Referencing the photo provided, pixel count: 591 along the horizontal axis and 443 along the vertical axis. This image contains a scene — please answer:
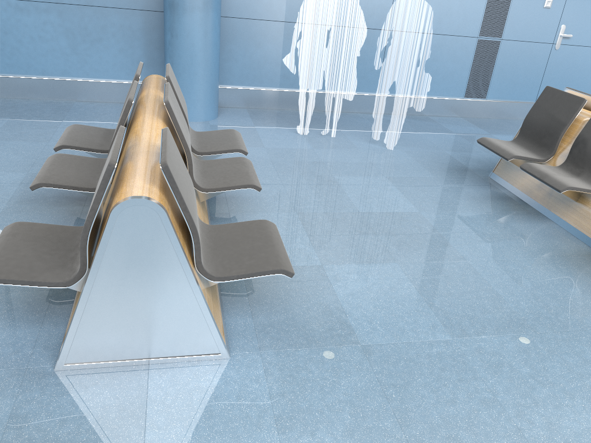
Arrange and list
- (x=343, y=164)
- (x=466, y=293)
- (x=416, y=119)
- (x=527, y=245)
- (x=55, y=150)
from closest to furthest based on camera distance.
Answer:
1. (x=466, y=293)
2. (x=55, y=150)
3. (x=527, y=245)
4. (x=343, y=164)
5. (x=416, y=119)

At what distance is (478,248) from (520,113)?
450 cm

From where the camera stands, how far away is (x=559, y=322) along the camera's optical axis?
2.81m

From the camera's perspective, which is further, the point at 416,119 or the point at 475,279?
the point at 416,119

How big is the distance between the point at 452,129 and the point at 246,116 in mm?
2561

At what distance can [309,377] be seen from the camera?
2245mm

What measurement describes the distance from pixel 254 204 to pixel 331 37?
7.40 ft

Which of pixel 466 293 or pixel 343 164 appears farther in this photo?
pixel 343 164

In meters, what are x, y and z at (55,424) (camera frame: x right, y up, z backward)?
(-0.89, -0.75, -1.90)

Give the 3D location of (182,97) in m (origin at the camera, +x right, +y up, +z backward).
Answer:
(-0.83, 0.92, -3.77)

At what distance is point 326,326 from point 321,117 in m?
4.14

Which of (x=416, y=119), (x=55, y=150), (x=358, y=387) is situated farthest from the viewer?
(x=416, y=119)

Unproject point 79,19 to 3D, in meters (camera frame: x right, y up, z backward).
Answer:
(-2.34, 2.19, -5.56)

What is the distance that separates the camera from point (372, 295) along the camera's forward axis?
288 cm

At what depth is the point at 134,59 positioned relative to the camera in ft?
19.2

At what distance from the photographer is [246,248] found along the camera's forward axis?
2.41 meters

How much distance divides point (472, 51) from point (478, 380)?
5.44 meters

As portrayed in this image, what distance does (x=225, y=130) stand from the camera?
404 cm

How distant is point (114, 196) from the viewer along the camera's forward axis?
201 centimetres

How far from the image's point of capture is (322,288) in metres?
2.89

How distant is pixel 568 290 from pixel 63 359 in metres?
2.82

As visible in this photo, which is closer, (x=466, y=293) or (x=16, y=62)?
(x=466, y=293)

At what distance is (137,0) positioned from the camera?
559 cm
